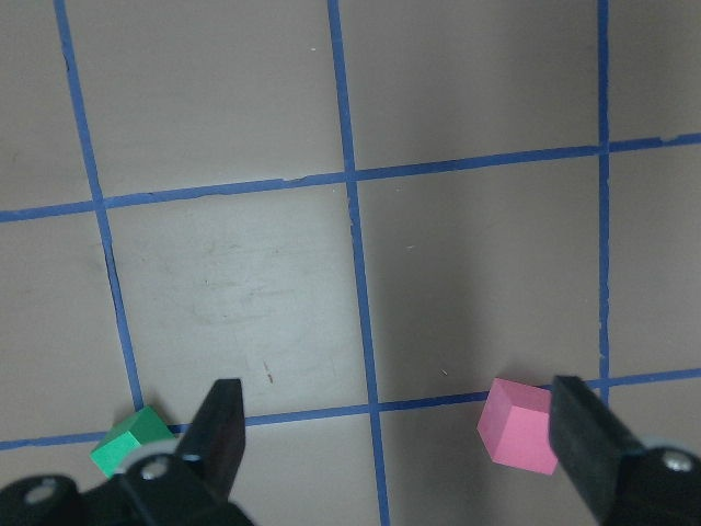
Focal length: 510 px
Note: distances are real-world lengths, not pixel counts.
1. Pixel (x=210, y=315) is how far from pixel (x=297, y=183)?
15.3 centimetres.
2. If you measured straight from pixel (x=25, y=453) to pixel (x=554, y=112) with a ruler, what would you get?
61.8 centimetres.
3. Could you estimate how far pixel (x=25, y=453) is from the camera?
51.6 centimetres.
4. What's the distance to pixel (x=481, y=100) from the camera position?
46.2 centimetres.
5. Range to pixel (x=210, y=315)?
49.4 centimetres.
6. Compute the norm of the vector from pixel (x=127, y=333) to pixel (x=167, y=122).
20.6 centimetres.
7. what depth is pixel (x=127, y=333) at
49.6 centimetres.
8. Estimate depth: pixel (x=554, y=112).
46.5 centimetres.
